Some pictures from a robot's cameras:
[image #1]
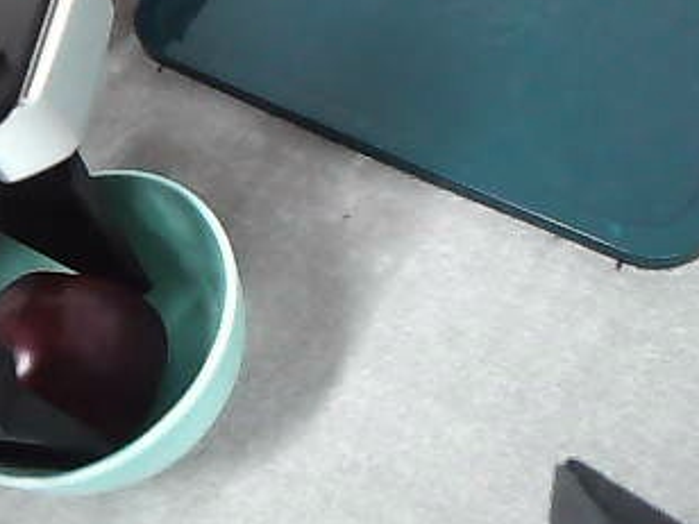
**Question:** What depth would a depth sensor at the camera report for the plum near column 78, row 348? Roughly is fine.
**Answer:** 13 in.

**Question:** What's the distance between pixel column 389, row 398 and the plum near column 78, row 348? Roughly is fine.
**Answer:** 5 in.

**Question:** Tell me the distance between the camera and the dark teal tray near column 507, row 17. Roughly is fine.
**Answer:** 17 in.

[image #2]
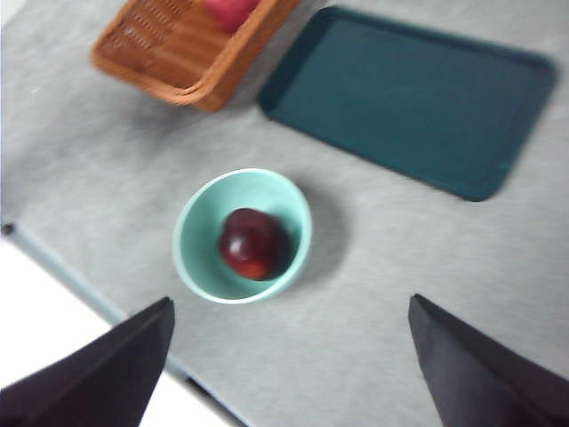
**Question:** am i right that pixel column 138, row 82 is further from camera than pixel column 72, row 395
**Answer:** Yes.

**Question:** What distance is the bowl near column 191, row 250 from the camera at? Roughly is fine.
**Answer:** 14 in.

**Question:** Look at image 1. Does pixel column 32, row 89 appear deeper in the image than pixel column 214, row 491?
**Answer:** No.

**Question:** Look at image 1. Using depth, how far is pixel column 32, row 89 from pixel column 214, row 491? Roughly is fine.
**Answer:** 7 in.

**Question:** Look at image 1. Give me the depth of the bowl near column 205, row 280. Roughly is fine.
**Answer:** 14 in.

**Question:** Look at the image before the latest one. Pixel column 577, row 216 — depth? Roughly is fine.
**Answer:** 15 in.

